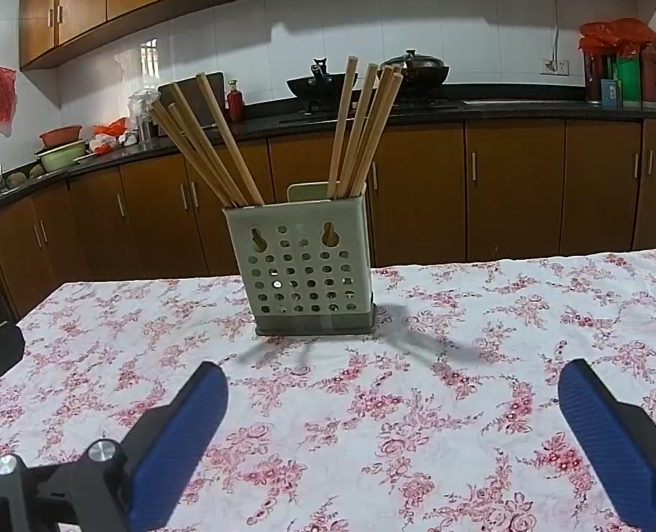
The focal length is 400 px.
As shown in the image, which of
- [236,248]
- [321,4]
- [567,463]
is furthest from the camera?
[321,4]

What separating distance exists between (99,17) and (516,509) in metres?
2.39

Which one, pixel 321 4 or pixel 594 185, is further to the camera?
pixel 321 4

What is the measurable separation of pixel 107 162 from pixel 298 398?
1785mm

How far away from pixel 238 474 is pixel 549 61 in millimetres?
2196

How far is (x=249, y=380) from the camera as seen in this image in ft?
1.18

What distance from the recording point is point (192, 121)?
31.6 cm

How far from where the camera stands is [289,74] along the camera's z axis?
1.92 metres

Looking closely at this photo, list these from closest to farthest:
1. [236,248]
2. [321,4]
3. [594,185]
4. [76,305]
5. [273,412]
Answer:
[273,412], [236,248], [76,305], [594,185], [321,4]

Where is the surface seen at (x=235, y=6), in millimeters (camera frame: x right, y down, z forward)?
(-557, -1376, 1806)

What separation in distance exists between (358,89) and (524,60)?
88.0 centimetres

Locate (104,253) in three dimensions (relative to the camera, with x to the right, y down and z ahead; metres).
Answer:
(-1.176, -0.055, 1.863)

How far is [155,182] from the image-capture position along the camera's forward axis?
1.65 meters

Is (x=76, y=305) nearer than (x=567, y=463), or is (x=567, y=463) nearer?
(x=567, y=463)

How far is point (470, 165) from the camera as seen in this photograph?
56.51 inches

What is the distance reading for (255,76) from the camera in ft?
6.39

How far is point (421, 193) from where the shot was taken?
4.957 ft

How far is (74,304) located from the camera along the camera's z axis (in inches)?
21.89

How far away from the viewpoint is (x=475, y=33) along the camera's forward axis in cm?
167.7

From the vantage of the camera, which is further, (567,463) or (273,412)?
(273,412)

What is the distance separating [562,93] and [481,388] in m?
2.04

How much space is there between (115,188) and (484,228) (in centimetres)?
167.6

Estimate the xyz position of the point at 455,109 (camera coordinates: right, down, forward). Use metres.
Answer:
(0.469, -0.594, 1.384)
